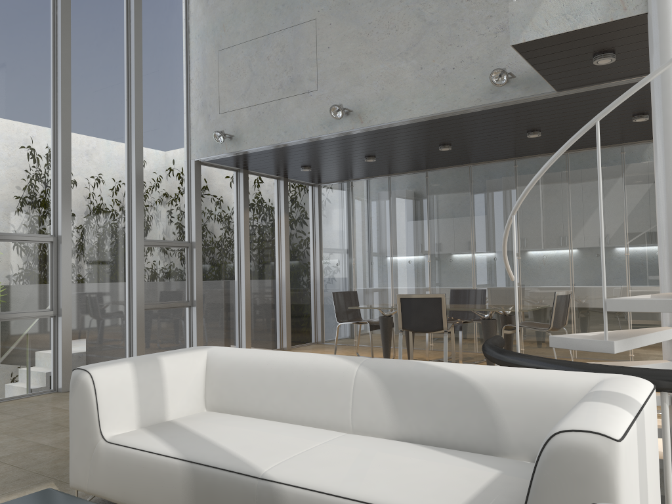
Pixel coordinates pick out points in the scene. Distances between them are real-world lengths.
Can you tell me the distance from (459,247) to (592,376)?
6.17m

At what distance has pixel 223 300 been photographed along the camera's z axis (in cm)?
808

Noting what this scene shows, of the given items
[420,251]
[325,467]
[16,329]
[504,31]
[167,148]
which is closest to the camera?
[325,467]

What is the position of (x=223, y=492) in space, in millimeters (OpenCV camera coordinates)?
(-455, 972, 2351)

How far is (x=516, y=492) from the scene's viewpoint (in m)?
1.99

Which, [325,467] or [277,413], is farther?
[277,413]

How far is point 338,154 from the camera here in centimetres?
747

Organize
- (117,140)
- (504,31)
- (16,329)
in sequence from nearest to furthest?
1. (504,31)
2. (16,329)
3. (117,140)

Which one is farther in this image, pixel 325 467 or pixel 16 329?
pixel 16 329

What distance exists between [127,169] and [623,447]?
6379 mm

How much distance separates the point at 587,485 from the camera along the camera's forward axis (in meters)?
1.58

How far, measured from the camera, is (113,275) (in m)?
6.66

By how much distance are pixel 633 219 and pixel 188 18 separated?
6.25 metres

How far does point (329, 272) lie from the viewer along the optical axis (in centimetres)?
973

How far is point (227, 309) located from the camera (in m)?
8.14

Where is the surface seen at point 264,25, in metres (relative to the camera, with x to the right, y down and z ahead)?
(-0.86, -2.71, 6.97)

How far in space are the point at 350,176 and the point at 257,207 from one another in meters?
1.56

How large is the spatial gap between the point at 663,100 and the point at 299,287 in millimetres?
6752

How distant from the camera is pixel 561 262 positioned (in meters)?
7.65

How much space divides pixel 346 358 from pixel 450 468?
0.91m

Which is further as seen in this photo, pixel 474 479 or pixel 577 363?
pixel 577 363

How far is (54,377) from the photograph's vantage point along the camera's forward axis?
19.8 ft

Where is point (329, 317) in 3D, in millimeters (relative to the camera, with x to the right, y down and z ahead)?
(-104, 1090, 9712)
